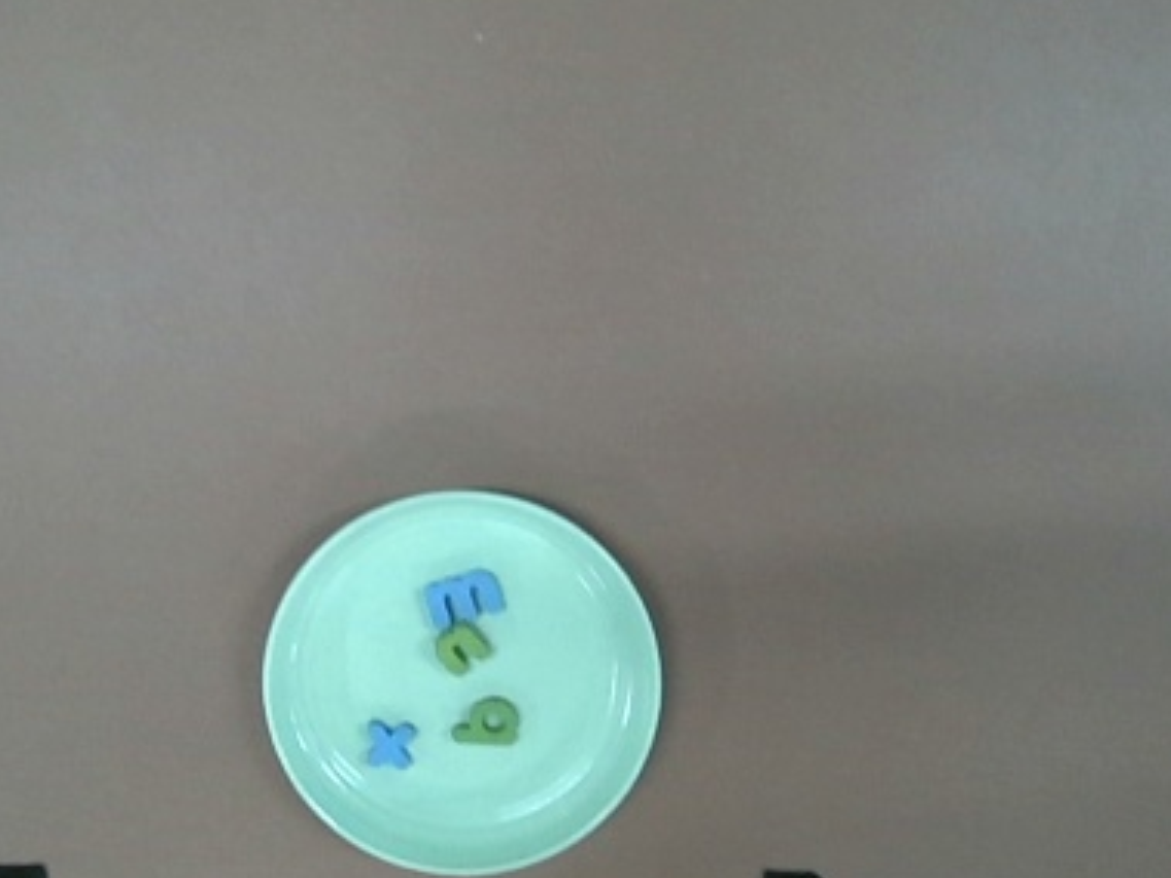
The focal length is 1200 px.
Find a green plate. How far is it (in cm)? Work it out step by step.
Position in the image: (486, 789)
Edges: (264, 683), (659, 683)
Apparent span = 659 - 264 = 395 px
Actual span ~ 19.9 cm
Distance = focal length * actual span / apparent span = 1200 * 19.9 / 395 = 60.5 cm
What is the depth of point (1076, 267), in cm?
59.5
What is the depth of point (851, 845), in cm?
63.9
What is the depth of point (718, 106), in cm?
58.5
